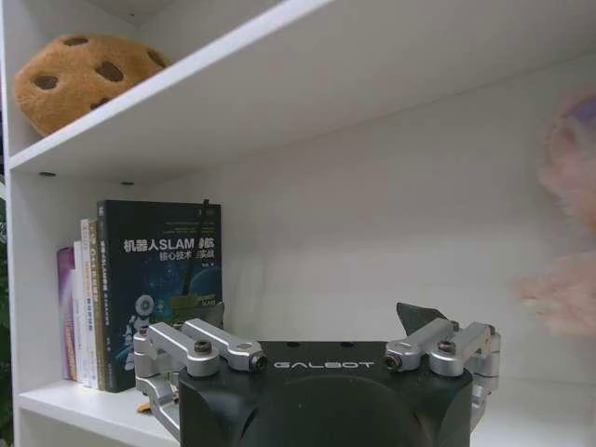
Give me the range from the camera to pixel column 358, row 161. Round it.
About 0.48 m.

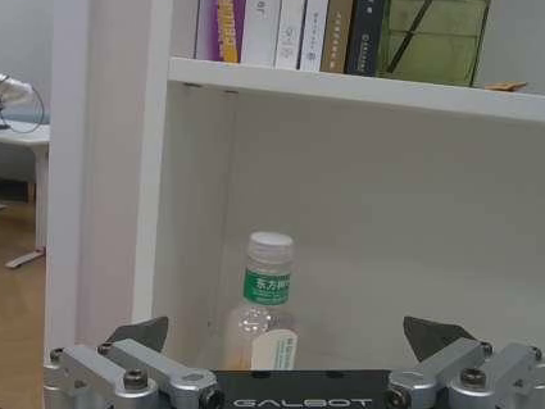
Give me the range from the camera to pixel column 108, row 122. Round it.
About 0.67 m.

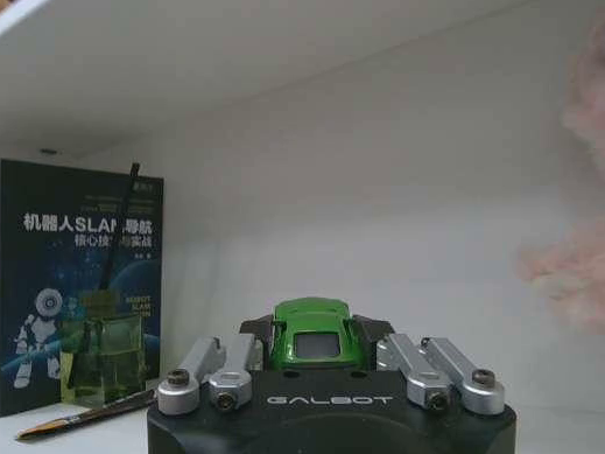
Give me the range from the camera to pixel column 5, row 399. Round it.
About 0.43 m.

